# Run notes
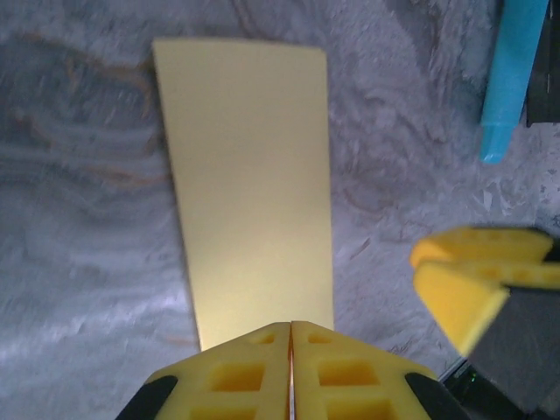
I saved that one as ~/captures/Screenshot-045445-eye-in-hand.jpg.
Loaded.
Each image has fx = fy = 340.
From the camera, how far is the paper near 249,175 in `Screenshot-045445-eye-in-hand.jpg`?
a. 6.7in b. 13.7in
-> a
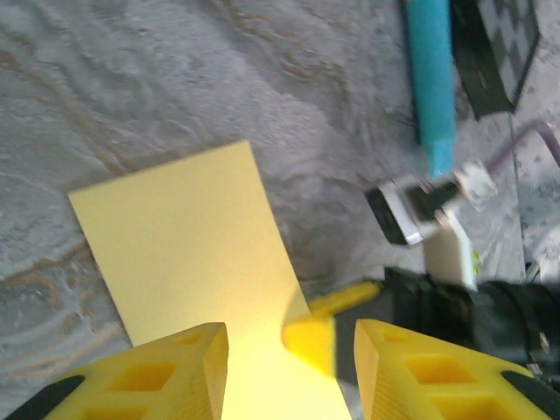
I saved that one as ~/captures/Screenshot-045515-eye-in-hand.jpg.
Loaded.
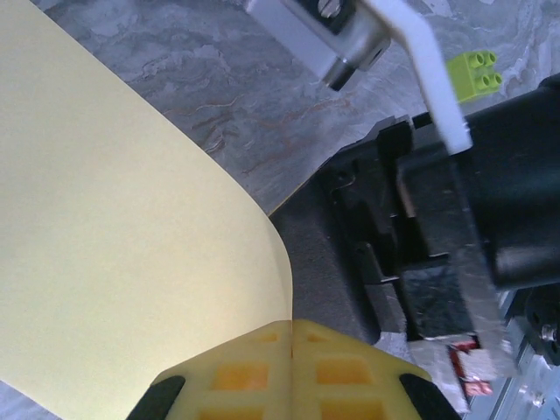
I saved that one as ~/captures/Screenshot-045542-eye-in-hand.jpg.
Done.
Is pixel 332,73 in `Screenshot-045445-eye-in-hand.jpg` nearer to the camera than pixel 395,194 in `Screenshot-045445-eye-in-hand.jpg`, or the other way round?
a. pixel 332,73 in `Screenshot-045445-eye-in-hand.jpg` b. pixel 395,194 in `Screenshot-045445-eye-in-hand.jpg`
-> a
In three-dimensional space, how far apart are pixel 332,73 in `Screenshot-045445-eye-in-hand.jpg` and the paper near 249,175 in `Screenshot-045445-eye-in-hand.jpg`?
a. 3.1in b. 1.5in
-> a
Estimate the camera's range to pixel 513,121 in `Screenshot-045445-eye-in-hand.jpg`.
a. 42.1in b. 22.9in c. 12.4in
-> c
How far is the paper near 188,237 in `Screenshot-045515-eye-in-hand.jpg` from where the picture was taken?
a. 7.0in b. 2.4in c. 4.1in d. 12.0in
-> a
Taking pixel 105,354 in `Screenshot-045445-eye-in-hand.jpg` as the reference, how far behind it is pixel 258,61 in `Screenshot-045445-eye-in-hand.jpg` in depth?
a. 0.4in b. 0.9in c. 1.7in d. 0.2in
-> b
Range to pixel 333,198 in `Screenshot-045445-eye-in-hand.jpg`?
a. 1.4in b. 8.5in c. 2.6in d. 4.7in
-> b
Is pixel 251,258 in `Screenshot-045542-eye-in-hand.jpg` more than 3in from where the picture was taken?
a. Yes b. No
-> a
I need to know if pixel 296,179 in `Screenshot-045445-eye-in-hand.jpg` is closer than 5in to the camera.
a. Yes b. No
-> b
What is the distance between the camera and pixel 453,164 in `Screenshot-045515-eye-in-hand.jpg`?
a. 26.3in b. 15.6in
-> b
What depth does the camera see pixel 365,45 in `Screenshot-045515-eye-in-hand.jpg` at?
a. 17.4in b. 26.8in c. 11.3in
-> c
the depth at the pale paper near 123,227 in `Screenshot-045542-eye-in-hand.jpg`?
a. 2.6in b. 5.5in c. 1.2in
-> b
